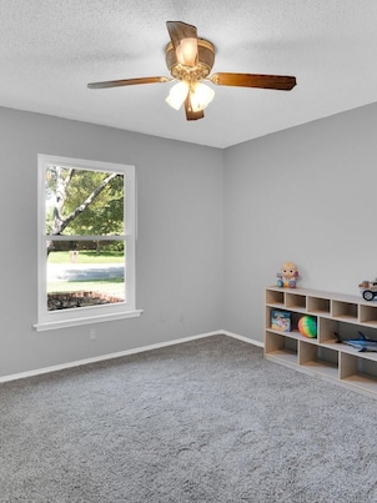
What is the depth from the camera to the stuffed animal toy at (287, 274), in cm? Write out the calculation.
Edge pixels: (287, 261), (287, 288)
Real size across the view ≈ 28.3 cm
Size in pixels = 288 - 261 = 27 px
Focal length ≈ 360 px
Distance from the camera = focal length * real size / size in pixels = 360 * 28.3 / 27 = 377.3 cm
